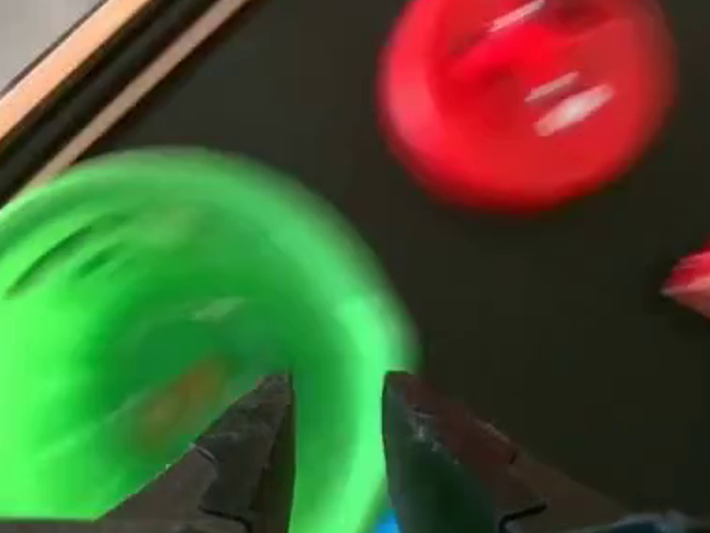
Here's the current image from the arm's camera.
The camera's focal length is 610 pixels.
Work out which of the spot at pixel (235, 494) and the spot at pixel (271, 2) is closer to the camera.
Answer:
spot at pixel (235, 494)
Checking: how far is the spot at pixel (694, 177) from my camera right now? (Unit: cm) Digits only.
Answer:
38.5
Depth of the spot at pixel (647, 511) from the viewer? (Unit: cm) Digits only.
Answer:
35.4
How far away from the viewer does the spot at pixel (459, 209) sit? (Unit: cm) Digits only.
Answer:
36.0
